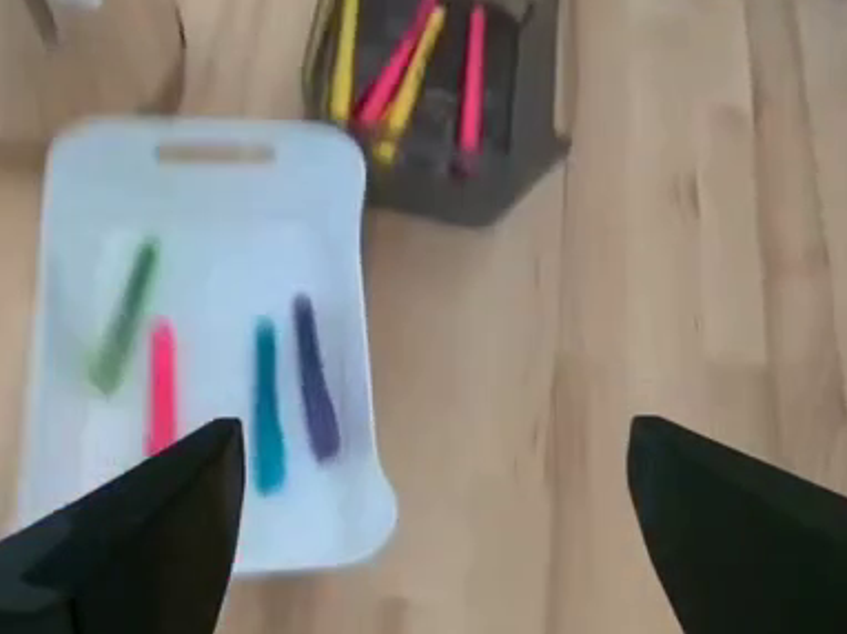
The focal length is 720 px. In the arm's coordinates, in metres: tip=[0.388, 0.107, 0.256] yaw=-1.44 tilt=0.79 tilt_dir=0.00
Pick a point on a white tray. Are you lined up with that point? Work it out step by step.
White tray: at (207, 346)
Where the gripper would land if it went straight down: (333, 598)
Gap right in the picture ~ -0.069 m
Gap up in the picture ~ 0.121 m
Picture right, in the arm's axes = (cos(yaw), sin(yaw)) = (cos(-1.44), sin(-1.44)) = (0.130, -0.991)
Picture up, in the arm's axes = (-sin(yaw), cos(yaw)) = (0.991, 0.130)
Move = gap right * picture right + gap up * picture up = -0.069 * (0.130, -0.991) + 0.121 * (0.991, 0.130) = (0.111, 0.084) m
Goal = tip + move = (0.388, 0.107) + (0.111, 0.084) = (0.499, 0.191) m
Length of the move = sqrt(0.111**2 + 0.084**2) = 0.139 m
Lined up (within 0.02 m)? 0.139 >= 0.02, so no
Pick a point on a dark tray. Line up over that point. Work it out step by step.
Dark tray: at (437, 78)
Where the gripper would land if it went straight down: (333, 598)
Gap right in the picture ~ 0.059 m
Gap up in the picture ~ 0.313 m
Picture right, in the arm's axes = (cos(yaw), sin(yaw)) = (cos(-1.44), sin(-1.44)) = (0.130, -0.991)
Picture up, in the arm's axes = (-sin(yaw), cos(yaw)) = (0.991, 0.130)
Move = gap right * picture right + gap up * picture up = 0.059 * (0.130, -0.991) + 0.313 * (0.991, 0.130) = (0.318, -0.018) m
Goal = tip + move = (0.388, 0.107) + (0.318, -0.018) = (0.706, 0.089) m
Length of the move = sqrt(0.318**2 + (-0.018)**2) = 0.319 m
Lined up already (within 0.02 m)? 0.319 >= 0.02, so no
